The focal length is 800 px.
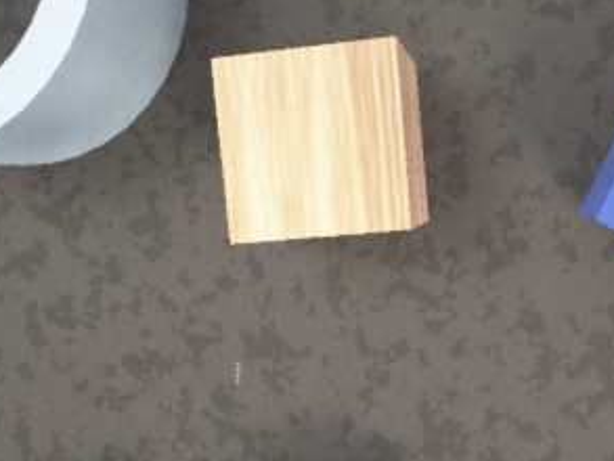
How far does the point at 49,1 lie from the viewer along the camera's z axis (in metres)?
0.171

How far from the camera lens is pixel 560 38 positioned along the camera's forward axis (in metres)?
0.192

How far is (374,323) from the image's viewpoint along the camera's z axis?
0.681 feet

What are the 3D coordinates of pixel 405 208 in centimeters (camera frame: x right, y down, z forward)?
(2.0, -0.5, 16.4)

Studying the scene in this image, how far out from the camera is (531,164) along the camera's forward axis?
19.6 centimetres

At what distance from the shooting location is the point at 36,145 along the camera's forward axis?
0.652ft

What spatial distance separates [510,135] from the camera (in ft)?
0.645

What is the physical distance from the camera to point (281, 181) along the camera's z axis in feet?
0.559

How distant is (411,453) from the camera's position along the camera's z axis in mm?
207

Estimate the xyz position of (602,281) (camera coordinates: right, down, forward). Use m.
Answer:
(0.073, 0.013, 0.193)
